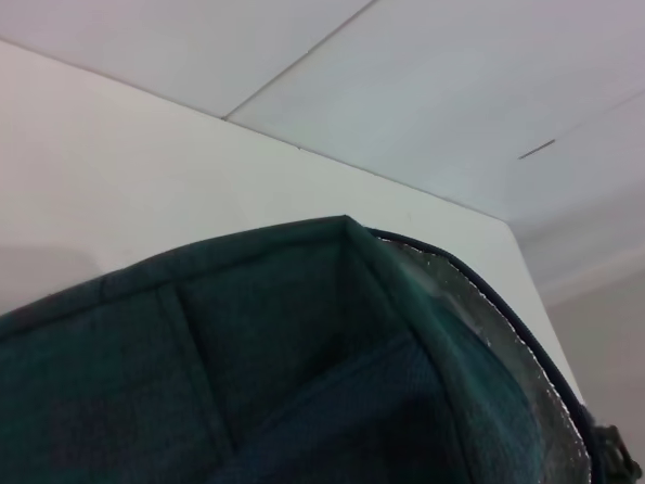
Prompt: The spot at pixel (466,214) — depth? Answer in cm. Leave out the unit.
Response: 86.7

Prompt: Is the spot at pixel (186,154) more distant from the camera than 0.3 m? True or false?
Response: True

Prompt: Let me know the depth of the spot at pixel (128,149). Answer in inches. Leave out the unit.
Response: 16.9

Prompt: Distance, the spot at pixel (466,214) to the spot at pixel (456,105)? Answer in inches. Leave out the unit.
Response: 11.3

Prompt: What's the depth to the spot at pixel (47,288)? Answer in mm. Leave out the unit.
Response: 341

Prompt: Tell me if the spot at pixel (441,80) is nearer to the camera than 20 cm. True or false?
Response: False

